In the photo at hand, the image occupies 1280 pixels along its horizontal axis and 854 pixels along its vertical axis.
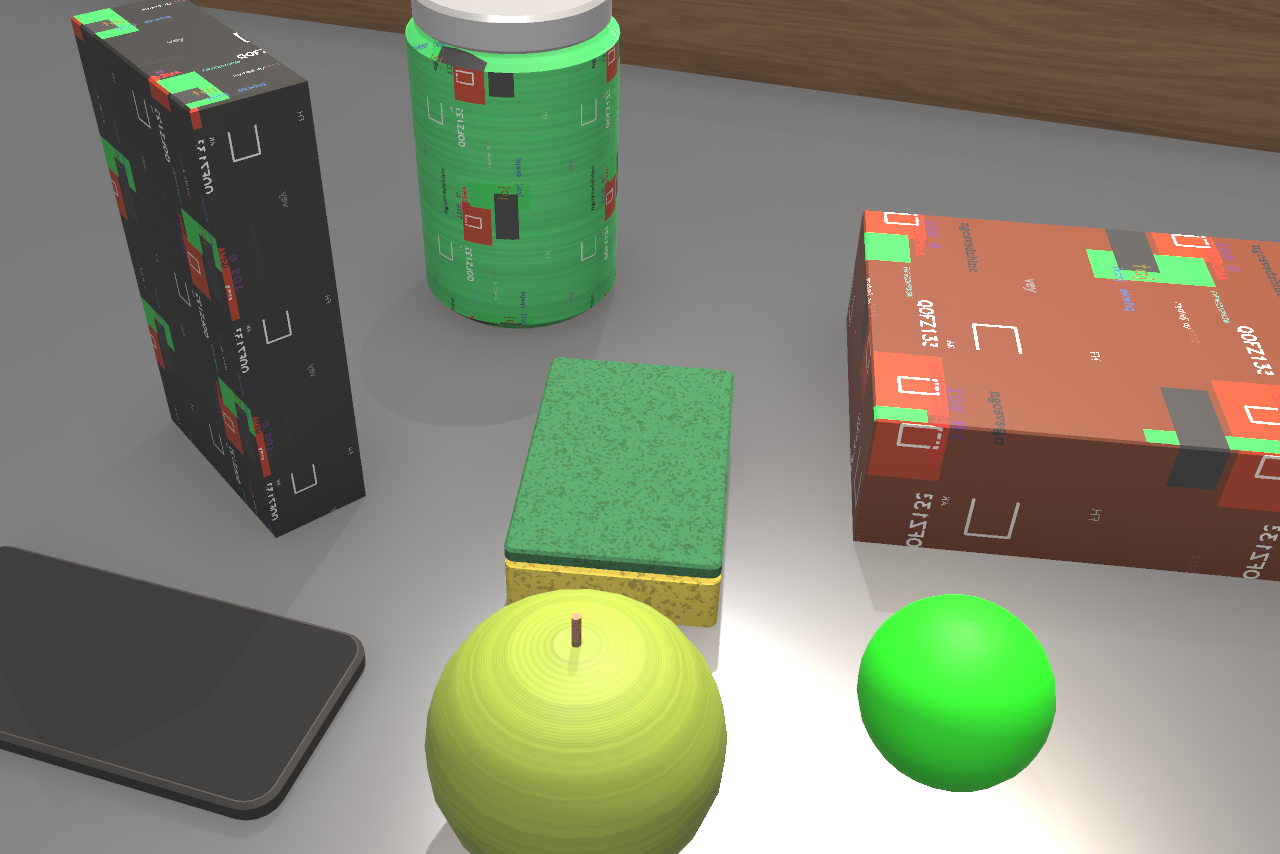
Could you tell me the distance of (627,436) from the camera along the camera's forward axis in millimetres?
465

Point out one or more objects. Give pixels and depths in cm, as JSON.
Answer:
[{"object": "box", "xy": [229, 250], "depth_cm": 39.0}, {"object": "ball", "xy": [956, 693], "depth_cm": 35.1}]

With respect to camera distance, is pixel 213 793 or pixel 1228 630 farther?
pixel 1228 630

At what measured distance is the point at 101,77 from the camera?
41.0 centimetres

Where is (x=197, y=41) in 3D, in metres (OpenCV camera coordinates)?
(-0.136, -0.119, 0.398)

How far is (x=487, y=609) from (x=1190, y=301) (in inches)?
11.50

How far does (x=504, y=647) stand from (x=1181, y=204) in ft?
1.652

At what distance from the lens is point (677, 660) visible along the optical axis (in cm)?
33.4

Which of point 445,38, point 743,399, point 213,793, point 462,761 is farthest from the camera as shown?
point 743,399

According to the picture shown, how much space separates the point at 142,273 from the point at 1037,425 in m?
0.318

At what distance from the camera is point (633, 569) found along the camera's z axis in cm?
41.8

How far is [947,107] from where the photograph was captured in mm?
764

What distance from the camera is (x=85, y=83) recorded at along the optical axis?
0.758 m

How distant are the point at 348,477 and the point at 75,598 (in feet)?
0.325

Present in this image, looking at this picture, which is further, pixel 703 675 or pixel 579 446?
pixel 579 446

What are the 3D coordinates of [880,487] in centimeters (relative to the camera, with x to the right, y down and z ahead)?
(8.4, 2.1, 45.1)

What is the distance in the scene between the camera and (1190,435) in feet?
1.415

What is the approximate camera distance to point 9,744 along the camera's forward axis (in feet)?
1.255
